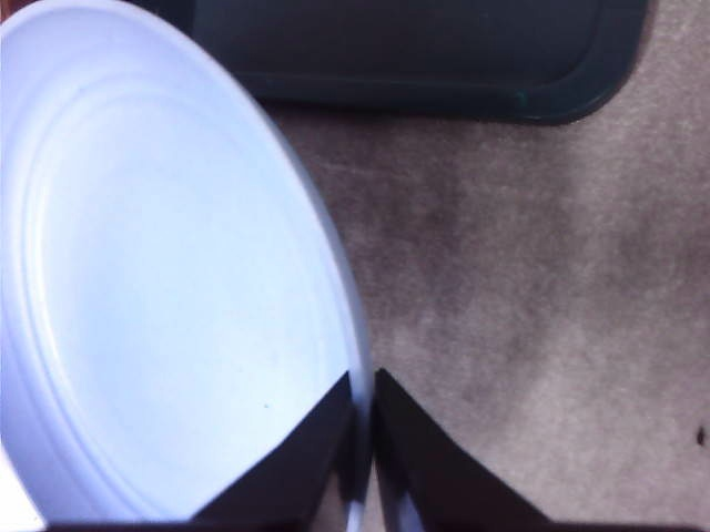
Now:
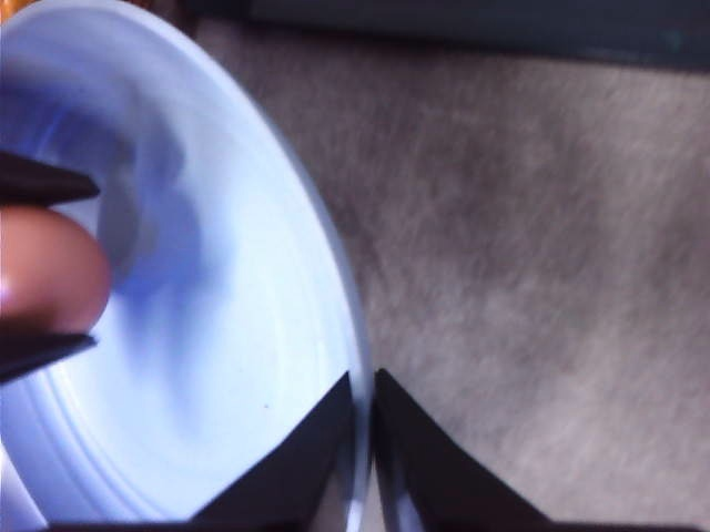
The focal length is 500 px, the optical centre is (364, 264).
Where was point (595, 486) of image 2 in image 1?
hidden
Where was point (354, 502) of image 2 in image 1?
moved
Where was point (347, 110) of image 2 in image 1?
hidden
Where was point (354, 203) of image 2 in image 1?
hidden
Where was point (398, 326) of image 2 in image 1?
hidden
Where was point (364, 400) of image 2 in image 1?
on the gripper
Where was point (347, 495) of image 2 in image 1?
on the gripper
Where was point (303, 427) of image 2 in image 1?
on the gripper
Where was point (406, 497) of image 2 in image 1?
on the gripper
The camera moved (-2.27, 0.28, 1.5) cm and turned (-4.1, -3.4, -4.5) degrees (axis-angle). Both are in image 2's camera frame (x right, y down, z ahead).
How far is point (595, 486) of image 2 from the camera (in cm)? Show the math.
In image 1: hidden, so can't triangulate
Depth ≈ 16.2 cm
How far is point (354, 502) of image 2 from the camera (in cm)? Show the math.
In image 1: it moved, so can't triangulate
Depth ≈ 10.0 cm
